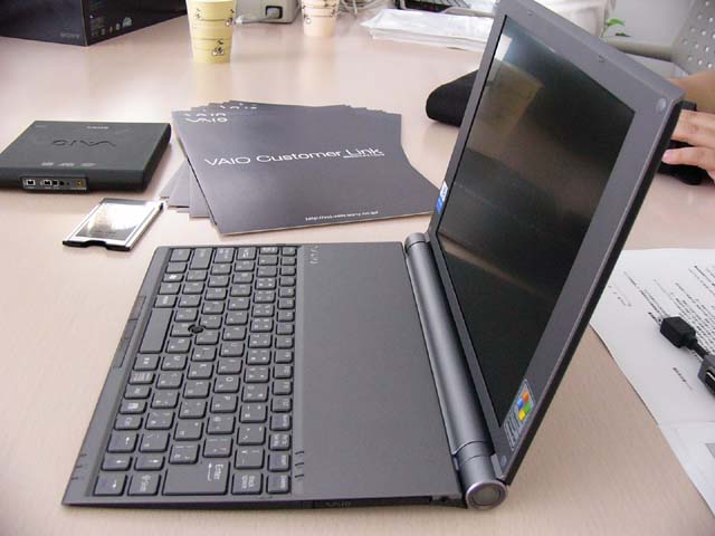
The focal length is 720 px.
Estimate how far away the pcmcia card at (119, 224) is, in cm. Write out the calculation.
Opposite edges: (62, 242), (163, 203)
True size ≈ 8.8 cm
Apparent size = √((163 − 62)² + (242 − 203)²) = 108 px
Distance = focal length × true size / apparent size = 720 × 8.8 / 108 = 58.7 cm
